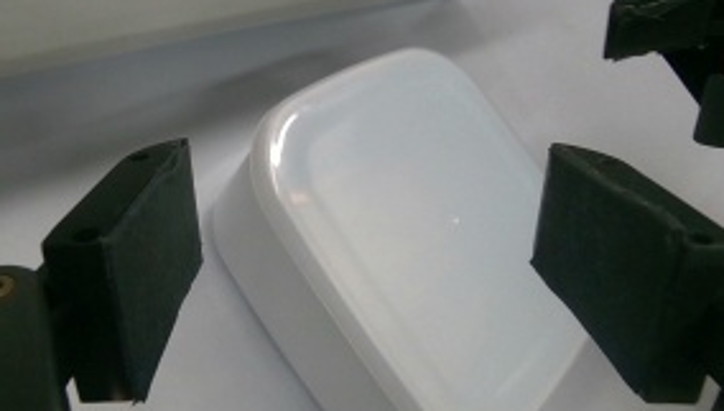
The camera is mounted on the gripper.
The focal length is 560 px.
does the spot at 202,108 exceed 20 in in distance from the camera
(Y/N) N.
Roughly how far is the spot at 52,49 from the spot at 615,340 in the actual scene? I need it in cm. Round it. 19
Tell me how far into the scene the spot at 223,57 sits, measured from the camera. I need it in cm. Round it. 24
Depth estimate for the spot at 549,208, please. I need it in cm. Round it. 11
